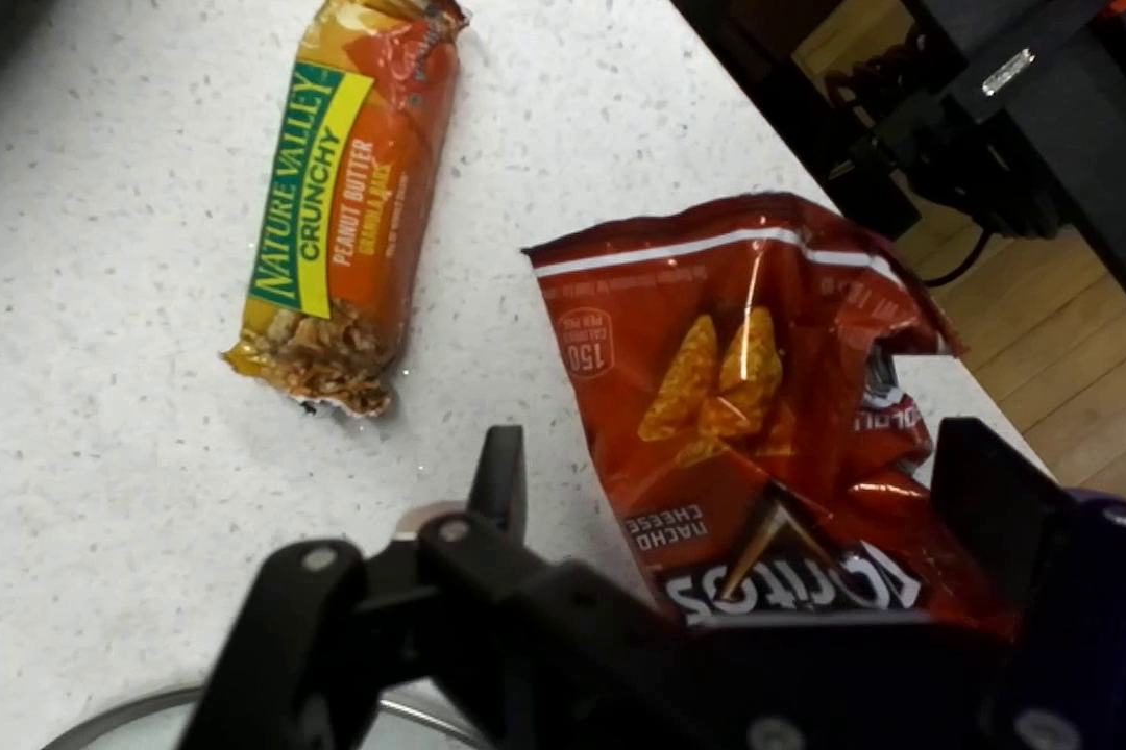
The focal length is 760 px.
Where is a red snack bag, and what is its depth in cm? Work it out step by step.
Location: (726, 305)
Opposite edges: (598, 471), (913, 406)
Span in the image = √((913 - 598)² + (471 - 406)²) = 322 px
True span ≈ 7.8 cm
Distance from the camera = focal length × true span / span in the image = 760 × 7.8 / 322 = 18.4 cm
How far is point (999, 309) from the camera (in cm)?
118.9
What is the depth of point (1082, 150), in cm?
29.6
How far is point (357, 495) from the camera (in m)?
0.251
